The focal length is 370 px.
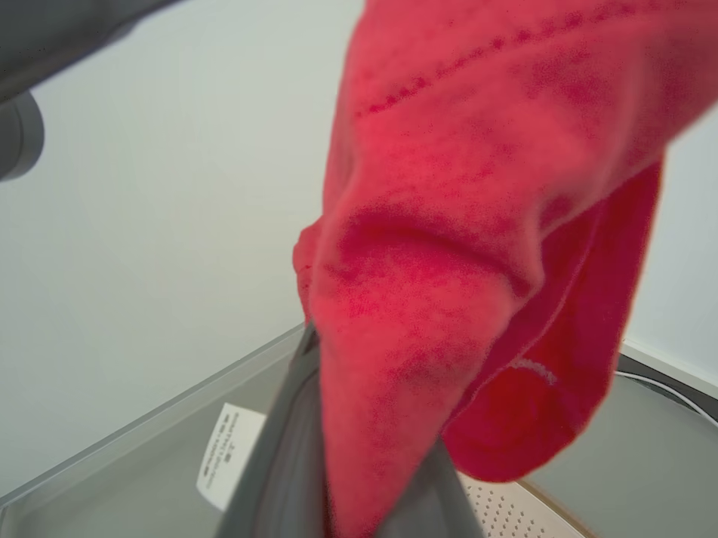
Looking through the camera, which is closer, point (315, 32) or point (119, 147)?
point (119, 147)

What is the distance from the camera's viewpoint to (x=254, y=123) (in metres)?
0.504

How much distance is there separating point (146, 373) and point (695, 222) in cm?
76.3

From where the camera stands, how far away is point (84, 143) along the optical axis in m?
0.428

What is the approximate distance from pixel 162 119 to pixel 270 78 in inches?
6.11

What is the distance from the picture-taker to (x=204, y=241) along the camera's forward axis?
20.39 inches

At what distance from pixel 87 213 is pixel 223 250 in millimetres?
177

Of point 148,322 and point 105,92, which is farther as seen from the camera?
point 148,322

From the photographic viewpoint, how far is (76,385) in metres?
0.494

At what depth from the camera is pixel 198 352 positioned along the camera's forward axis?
22.40 inches

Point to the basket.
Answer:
[507, 514]

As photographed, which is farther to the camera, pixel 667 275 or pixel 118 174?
pixel 667 275

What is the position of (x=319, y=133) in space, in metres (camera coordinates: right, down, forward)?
(-0.060, -0.209, 0.570)

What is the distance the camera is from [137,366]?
0.522m

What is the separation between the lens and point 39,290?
431 millimetres

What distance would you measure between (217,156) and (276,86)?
0.129 metres

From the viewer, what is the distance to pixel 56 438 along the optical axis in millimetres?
497

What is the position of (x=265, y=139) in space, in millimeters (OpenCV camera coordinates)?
(-132, -183, 521)
